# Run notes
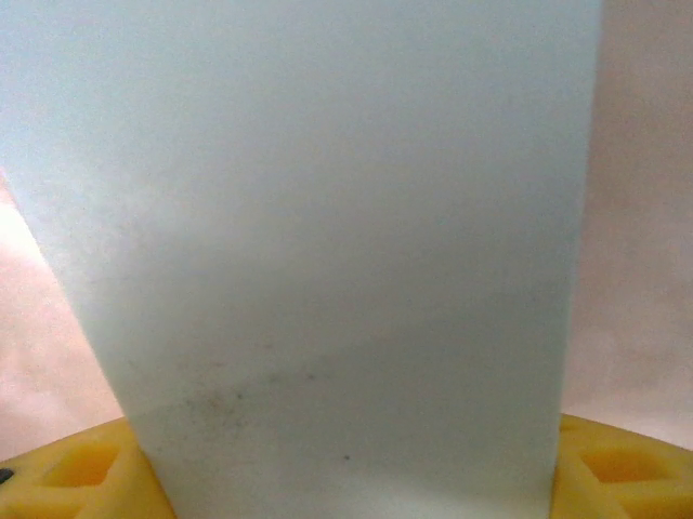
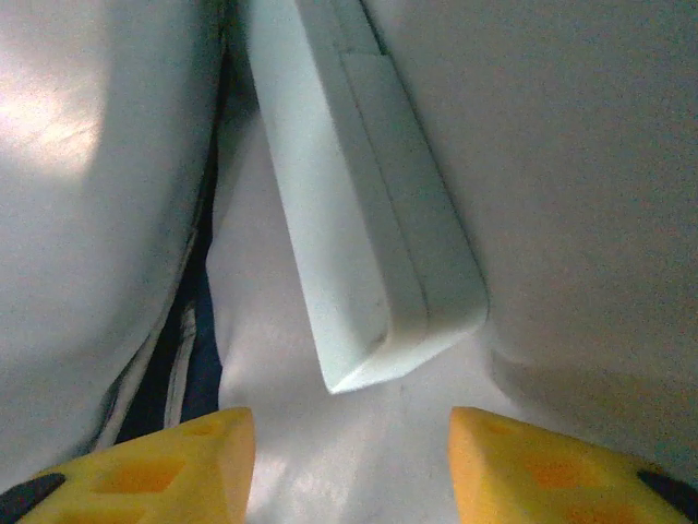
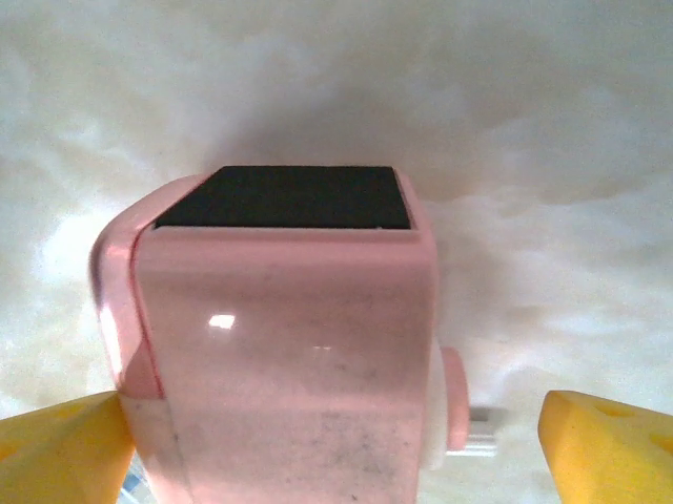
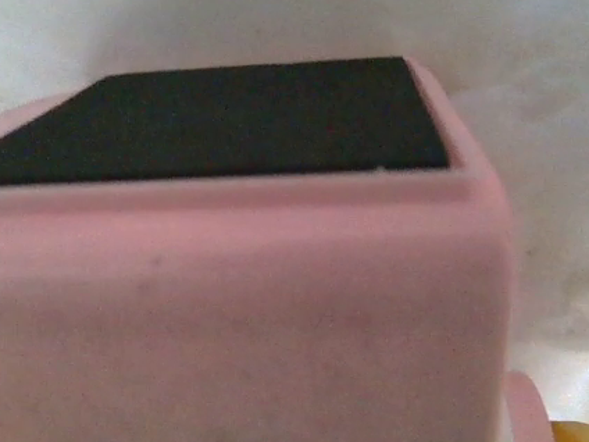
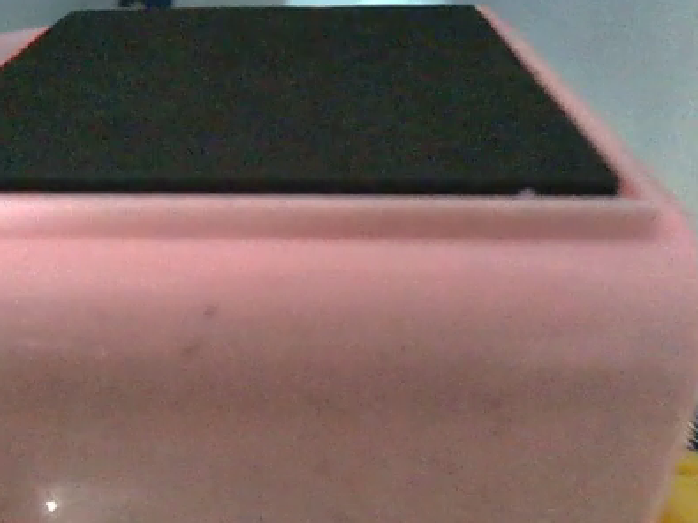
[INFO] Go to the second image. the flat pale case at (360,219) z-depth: 9 cm.
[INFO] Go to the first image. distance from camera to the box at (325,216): 5 cm.
